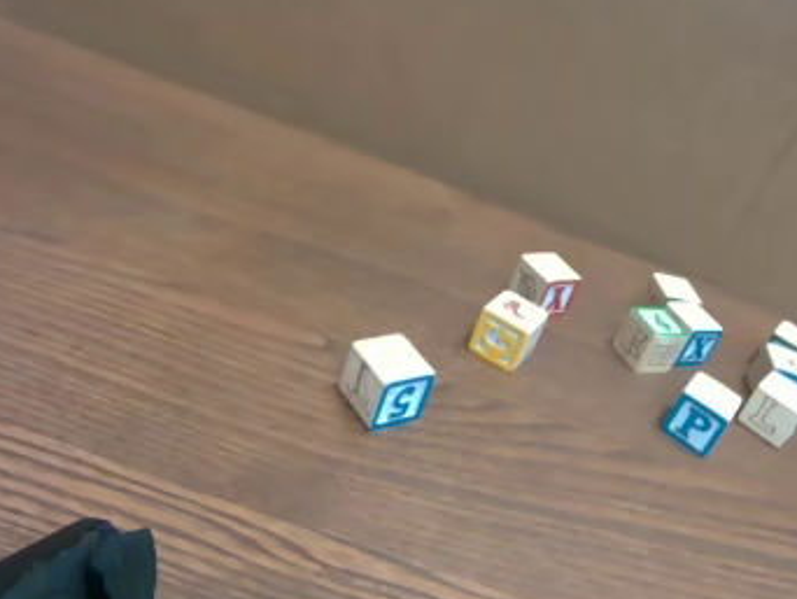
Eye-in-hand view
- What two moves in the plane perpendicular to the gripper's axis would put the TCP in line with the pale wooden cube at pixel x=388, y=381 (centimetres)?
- You'd move 5.0 cm to the left and 11.1 cm down.
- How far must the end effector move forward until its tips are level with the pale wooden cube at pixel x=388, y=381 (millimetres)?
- Something like 218 mm.
